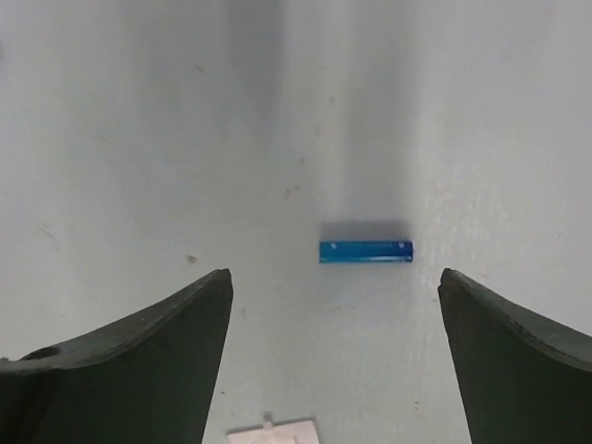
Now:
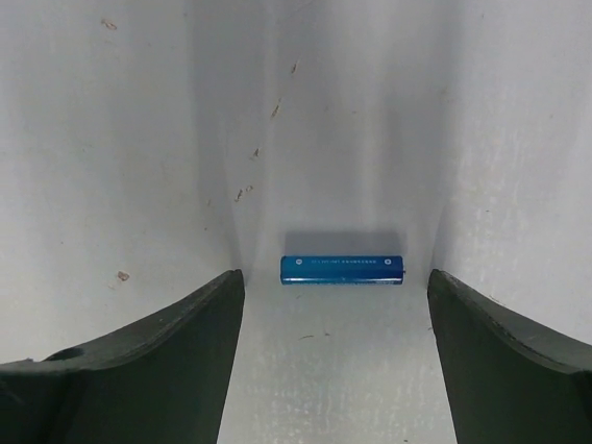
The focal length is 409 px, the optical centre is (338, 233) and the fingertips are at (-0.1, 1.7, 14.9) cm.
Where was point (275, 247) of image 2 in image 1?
[313, 234]
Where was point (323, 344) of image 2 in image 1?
[349, 315]
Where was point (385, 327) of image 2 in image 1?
[398, 300]
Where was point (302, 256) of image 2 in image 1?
[335, 241]
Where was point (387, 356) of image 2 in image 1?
[400, 326]
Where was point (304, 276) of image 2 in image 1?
[337, 256]
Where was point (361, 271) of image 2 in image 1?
[380, 253]
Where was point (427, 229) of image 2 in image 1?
[430, 219]
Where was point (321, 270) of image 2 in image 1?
[350, 252]
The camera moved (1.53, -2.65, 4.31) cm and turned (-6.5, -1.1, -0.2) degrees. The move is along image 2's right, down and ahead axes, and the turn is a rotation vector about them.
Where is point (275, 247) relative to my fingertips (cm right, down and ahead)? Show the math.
Same point in image 1: (313, 234)
Lens distortion: small
Corrected for the turn = (313, 234) rotated by (6.5, 1.1, 0.2) degrees = (321, 187)
Disparity in y = 187 - 247 = -60 px
Pixels from centre = 187 - 233 = -46 px
Depth = (focal length * move down - pixels from centre * move ahead) / disparity = (409 * (-2.65) - (-46) * 4.31) / (-60) = (-1083.85 - (-198.26)) / (-60) = -885.59 / (-60) = 14.8 cm
Right of the camera = (x - centre x) * depth / focal length = (275 - 338) * 14.8 / 409 = -2.3 cm
Down from the camera = (y - centre y) * depth / focal length = (247 - 233) * 14.8 / 409 = 0.5 cm
From the fingertips = (right, down, depth) - fingertips = (-2.3, 0.5, 14.8) - (-0.1, 1.7, 14.9) = (-2.2, -1.2, -0.1) cm
Between the fingers? maybe
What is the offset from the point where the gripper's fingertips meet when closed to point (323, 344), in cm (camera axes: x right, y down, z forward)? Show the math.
Same point in image 1: (349, 315)
Lens distortion: small
Corrected for the turn = (349, 315) rotated by (6.5, 1.1, 0.2) degrees = (356, 268)
Disparity in y = 268 - 344 = -76 px
Pixels from centre = 268 - 233 = 35 px
Depth = (focal length * move down - pixels from centre * move ahead) / disparity = (409 * (-2.65) - 35 * 4.31) / (-76) = (-1083.85 - 150.85) / (-76) = -1234.7 / (-76) = 16.2 cm
Right of the camera = (x - centre x) * depth / focal length = (323 - 338) * 16.2 / 409 = -0.6 cm
Down from the camera = (y - centre y) * depth / focal length = (344 - 233) * 16.2 / 409 = 4.4 cm
From the fingertips = (right, down, depth) - fingertips = (-0.6, 4.4, 16.2) - (-0.1, 1.7, 14.9) = (-0.5, 2.7, 1.3) cm
Between the fingers? no
